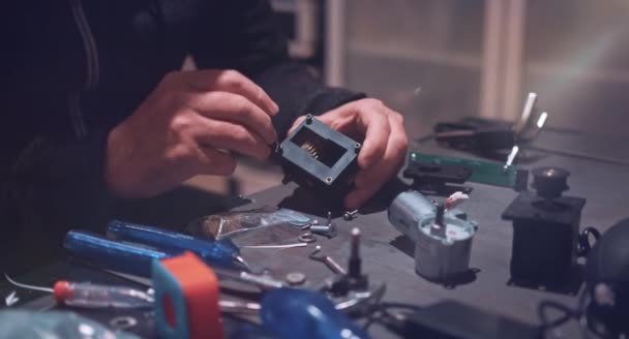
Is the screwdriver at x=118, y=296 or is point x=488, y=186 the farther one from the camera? Point x=488, y=186.
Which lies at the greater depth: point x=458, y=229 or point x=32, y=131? Point x=32, y=131.
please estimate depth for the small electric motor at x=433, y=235 0.860 m.
